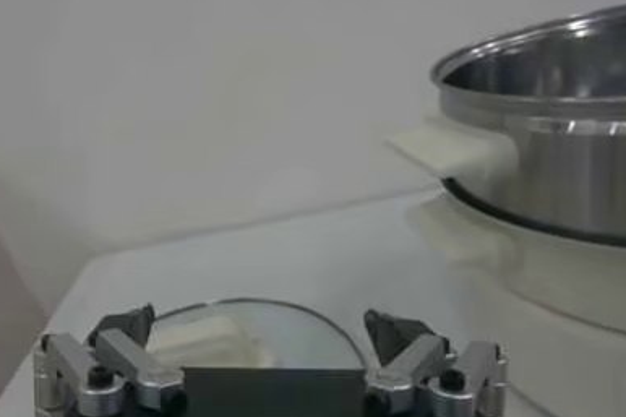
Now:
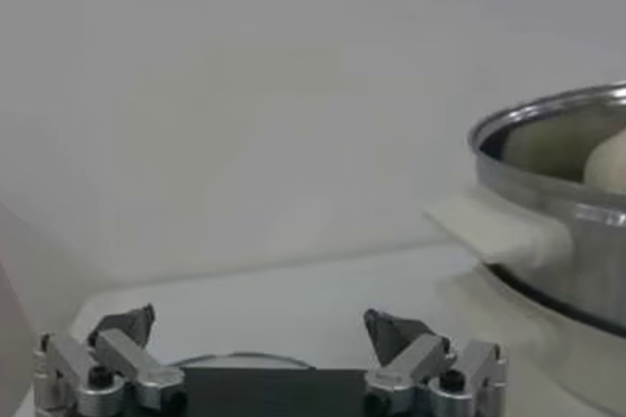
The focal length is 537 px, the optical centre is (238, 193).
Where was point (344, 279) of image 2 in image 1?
[331, 229]
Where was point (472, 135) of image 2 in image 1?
[434, 71]
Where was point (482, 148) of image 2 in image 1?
[444, 81]
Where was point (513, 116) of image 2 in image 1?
[475, 52]
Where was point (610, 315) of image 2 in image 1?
[555, 219]
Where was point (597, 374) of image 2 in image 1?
[548, 277]
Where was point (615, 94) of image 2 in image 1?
[576, 27]
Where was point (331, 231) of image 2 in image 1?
[317, 184]
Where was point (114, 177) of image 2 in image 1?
[103, 143]
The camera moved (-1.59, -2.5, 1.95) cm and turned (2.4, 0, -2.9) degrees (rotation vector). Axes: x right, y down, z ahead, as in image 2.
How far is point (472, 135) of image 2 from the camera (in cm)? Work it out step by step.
In image 1: (434, 71)
Lens distortion: small
Corrected for the turn = (434, 71) rotated by (-2.4, 0, 2.9) degrees = (438, 104)
Shift in x = 438 - 472 = -34 px
Pixels from centre = 438 - 238 = 200 px
Depth = (focal length * move right - pixels from centre * move ahead) / shift = (537 * (-1.59) - 200 * 1.95) / (-34) = (-853.83 - 390) / (-34) = -1243.83 / (-34) = 36.6 cm
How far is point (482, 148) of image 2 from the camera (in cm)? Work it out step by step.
In image 1: (444, 81)
Lens distortion: small
Corrected for the turn = (444, 81) rotated by (-2.4, 0, 2.9) degrees = (447, 115)
Shift in x = 447 - 482 = -35 px
Pixels from centre = 447 - 238 = 209 px
Depth = (focal length * move right - pixels from centre * move ahead) / shift = (537 * (-1.59) - 209 * 1.95) / (-35) = (-853.83 - 407.55) / (-35) = -1261.38 / (-35) = 36.0 cm
